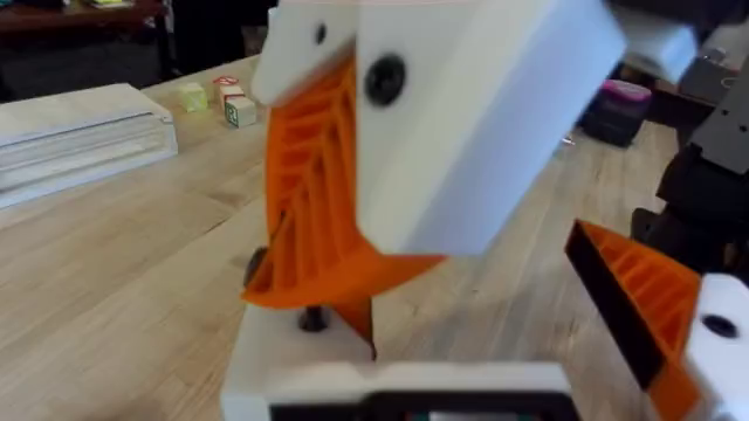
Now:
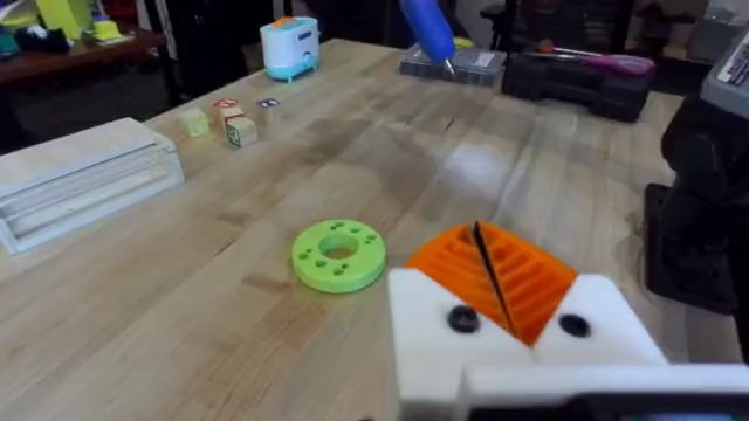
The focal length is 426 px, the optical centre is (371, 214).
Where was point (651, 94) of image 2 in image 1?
[644, 122]
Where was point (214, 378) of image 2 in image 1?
[195, 356]
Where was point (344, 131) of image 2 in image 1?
hidden
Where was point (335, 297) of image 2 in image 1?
hidden
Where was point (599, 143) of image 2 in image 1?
[592, 163]
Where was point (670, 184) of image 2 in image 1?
[657, 211]
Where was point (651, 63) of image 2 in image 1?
[648, 93]
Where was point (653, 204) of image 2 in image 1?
[640, 228]
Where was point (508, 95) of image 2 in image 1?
hidden
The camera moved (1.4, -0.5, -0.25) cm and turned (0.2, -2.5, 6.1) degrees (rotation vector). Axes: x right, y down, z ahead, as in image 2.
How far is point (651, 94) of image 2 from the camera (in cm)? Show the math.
Match in image 1: (644, 122)
Lens distortion: small
Corrected for the turn = (644, 122) rotated by (-0.2, 2.5, -6.1) degrees = (659, 91)
Shift in x = 659 - 651 = 8 px, too small to triangulate
Depth ≈ 79.8 cm
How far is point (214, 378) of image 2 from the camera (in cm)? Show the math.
Match in image 1: (195, 356)
Lens distortion: small
Corrected for the turn = (195, 356) rotated by (-0.2, 2.5, -6.1) degrees = (232, 372)
Shift in x = 232 - 214 = 18 px
Pixels from centre = 232 - 371 = -139 px
Depth = (focal length * move right - pixels from centre * move ahead) / shift = (426 * 1.4 - (-139) * (-0.25)) / 18 = (596.4 - 34.75) / 18 = 561.65 / 18 = 31.2 cm
